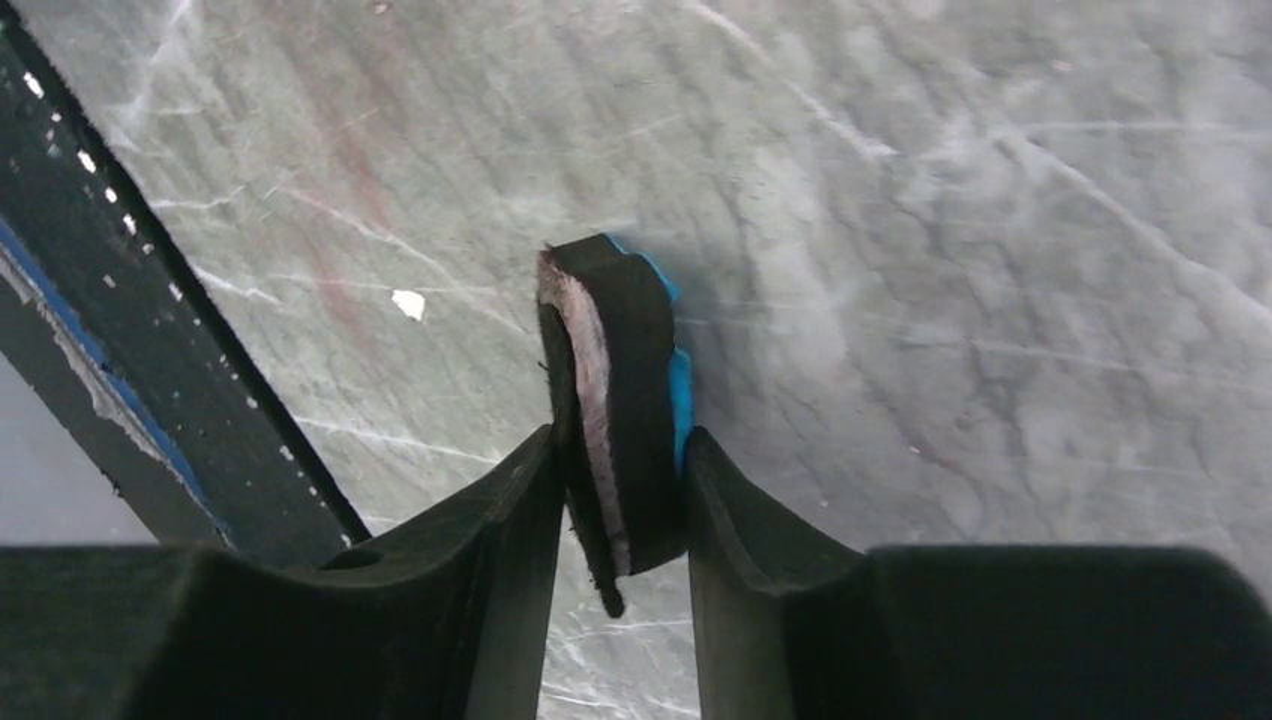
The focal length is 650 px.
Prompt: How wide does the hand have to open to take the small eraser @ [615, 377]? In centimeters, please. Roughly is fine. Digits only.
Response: 3

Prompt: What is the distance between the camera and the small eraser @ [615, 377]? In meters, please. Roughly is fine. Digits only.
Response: 0.12

